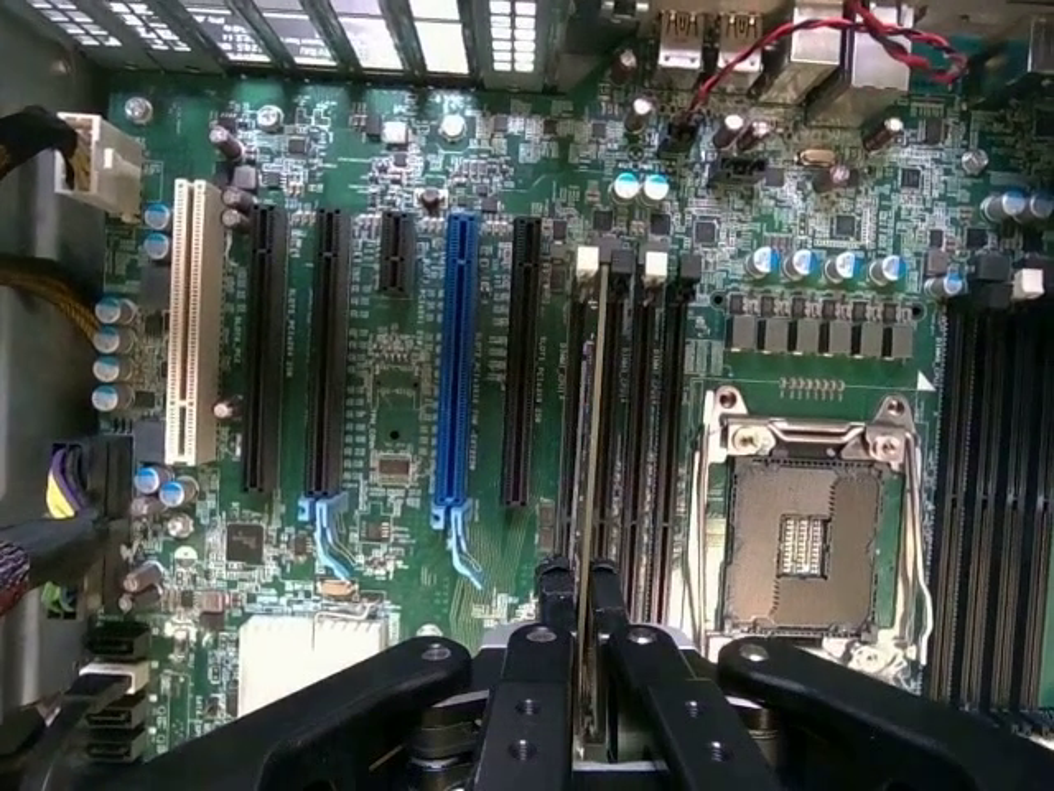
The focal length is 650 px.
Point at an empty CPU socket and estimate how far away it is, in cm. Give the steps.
Position in the image: (807, 538)
Opposite edges: (800, 633), (812, 462)
Apparent size = √((812 − 800)² + (633 − 462)²) = 171 px
True size ≈ 5.6 cm
Distance from the camera = focal length × true size ÷ apparent size = 650 × 5.6 ÷ 171 = 21.3 cm
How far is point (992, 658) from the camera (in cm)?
21.3
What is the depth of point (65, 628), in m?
0.201
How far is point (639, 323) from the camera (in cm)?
20.5
